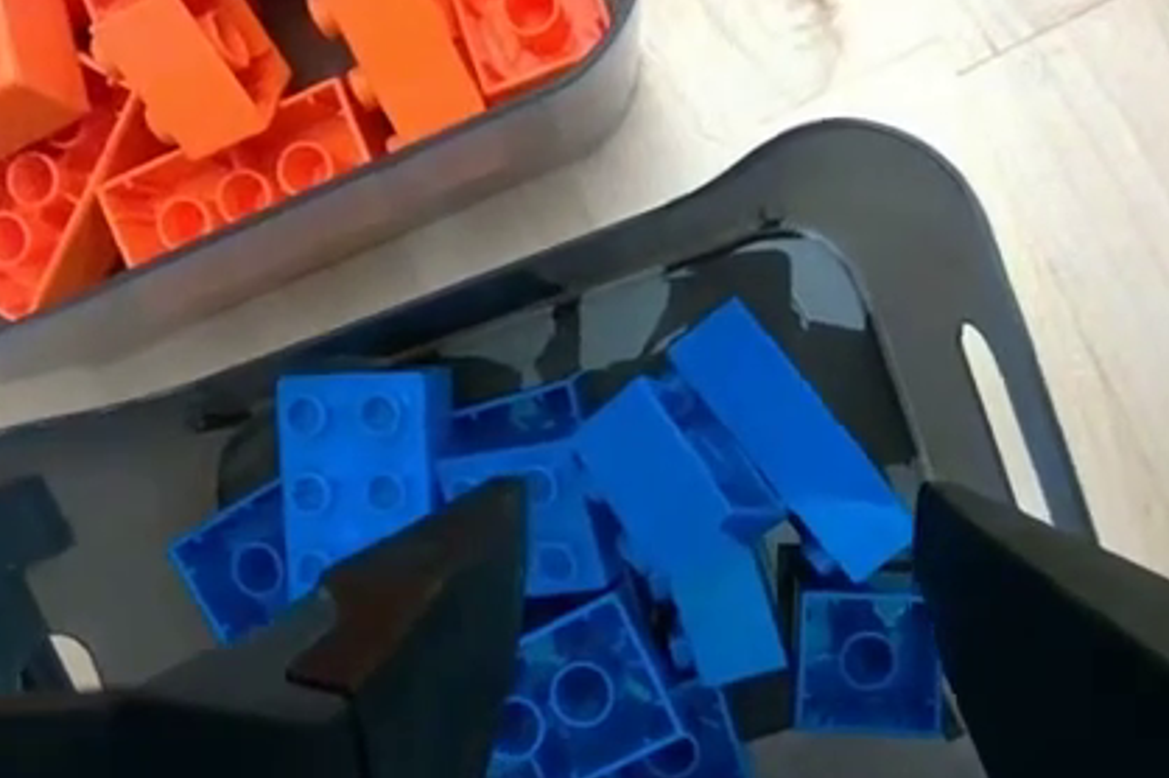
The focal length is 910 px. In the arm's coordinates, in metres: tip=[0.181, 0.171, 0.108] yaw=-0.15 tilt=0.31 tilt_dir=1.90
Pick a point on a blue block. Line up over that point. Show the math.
Blue block: at (728, 356)
Going straight down, the gripper lands at: (757, 408)
Error right in the image ≈ -0.007 m
Error up in the image ≈ 0.011 m
Image right, in the arm's axes = (cos(yaw), sin(yaw)) = (cos(-0.15), sin(-0.15)) = (0.989, -0.149)
Image up, in the arm's axes = (-sin(yaw), cos(yaw)) = (0.149, 0.989)
Move = error right * image right + error up * image up = -0.007 * (0.989, -0.149) + 0.011 * (0.149, 0.989) = (-0.005, 0.012) m
New position = tip + move = (0.181, 0.171) + (-0.005, 0.012) = (0.176, 0.183) m
Distance to move = sqrt((-0.005)^2 + 0.012^2) = 0.013 m
Lined up before moving (within 0.02 m)? 0.013 < 0.02, so yes
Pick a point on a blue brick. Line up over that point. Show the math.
Blue brick: at (359, 421)
Going straight down, the gripper lands at: (757, 408)
Error right in the image ≈ -0.082 m
Error up in the image ≈ -0.002 m
Image right, in the arm's axes = (cos(yaw), sin(yaw)) = (cos(-0.15), sin(-0.15)) = (0.989, -0.149)
Image up, in the arm's axes = (-sin(yaw), cos(yaw)) = (0.149, 0.989)
Move = error right * image right + error up * image up = -0.082 * (0.989, -0.149) + (-0.002) * (0.149, 0.989) = (-0.081, 0.010) m
New position = tip + move = (0.181, 0.171) + (-0.081, 0.010) = (0.100, 0.181) m
Distance to move = sqrt((-0.081)^2 + 0.010^2) = 0.082 m
Lined up before moving (within 0.02 m)? 0.082 >= 0.02, so no
